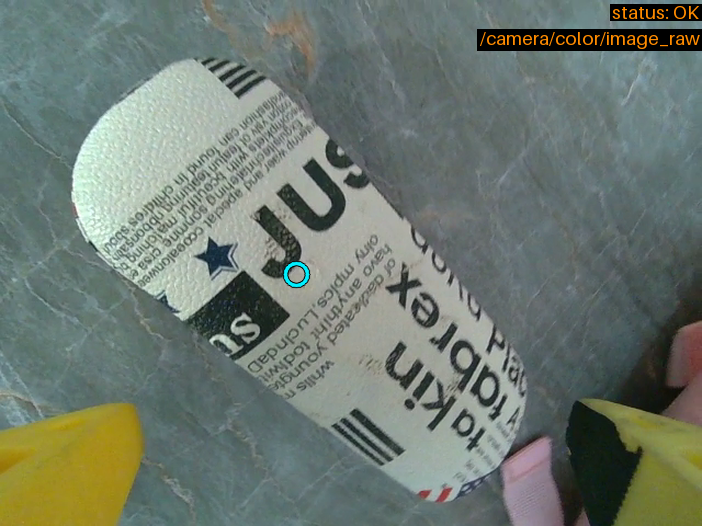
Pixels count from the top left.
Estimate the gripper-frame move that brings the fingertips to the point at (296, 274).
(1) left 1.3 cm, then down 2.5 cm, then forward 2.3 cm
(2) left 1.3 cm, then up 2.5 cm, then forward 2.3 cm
(2)

